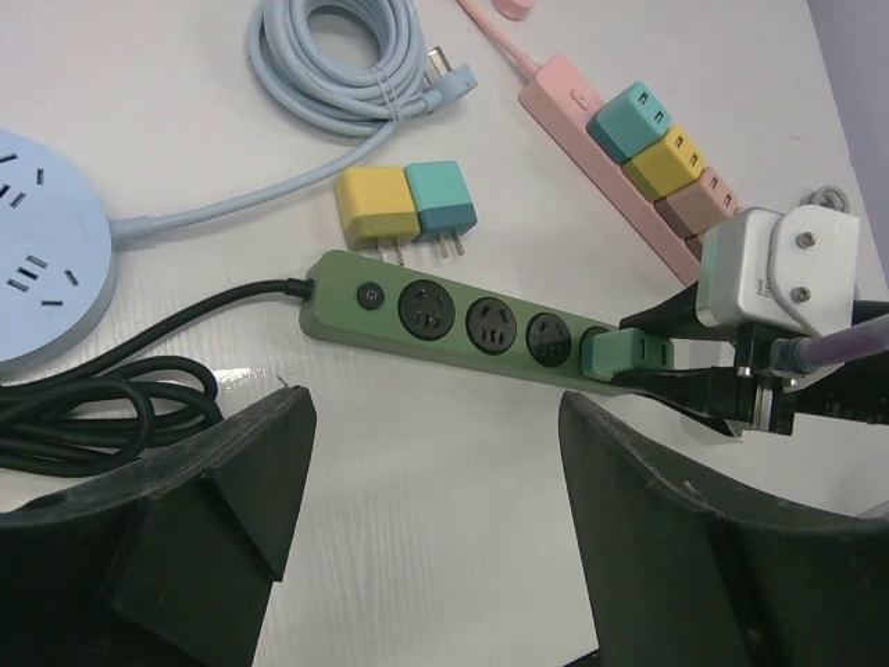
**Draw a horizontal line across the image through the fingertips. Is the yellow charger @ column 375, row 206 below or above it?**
above

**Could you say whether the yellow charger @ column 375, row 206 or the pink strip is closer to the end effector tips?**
the yellow charger

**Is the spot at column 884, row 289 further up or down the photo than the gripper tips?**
up

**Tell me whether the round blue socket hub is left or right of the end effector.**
left

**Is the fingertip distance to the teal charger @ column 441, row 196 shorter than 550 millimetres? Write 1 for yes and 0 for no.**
1

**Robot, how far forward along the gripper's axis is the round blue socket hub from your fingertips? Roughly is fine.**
94 millimetres

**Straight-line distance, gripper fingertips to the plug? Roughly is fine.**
221 millimetres

